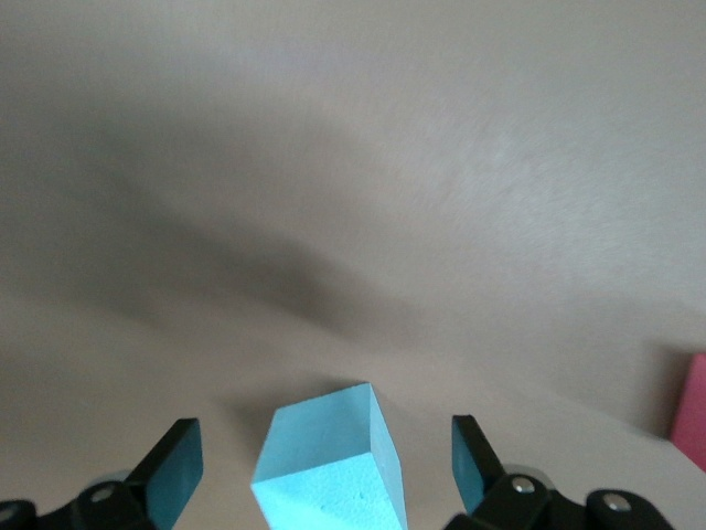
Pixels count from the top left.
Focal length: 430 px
Q: For a straight-on approach to the placed blue block at (x=327, y=472), what lateral and vertical repositioning does the gripper need first?
A: Left: 2 mm, then down: 36 mm
Q: how far forward must the claw go to be level with the placed blue block at (x=327, y=472)
A: 25 mm
Q: In camera terms, does the TCP go up or down to point at the red block at (x=687, y=435)?
A: Down
Q: left or right of the jaws: the red block at (x=687, y=435)
A: Right
Q: Is the red block at (x=687, y=435) still farther away than 140 mm along the line the tool tip is pointing? Yes or no?
A: No
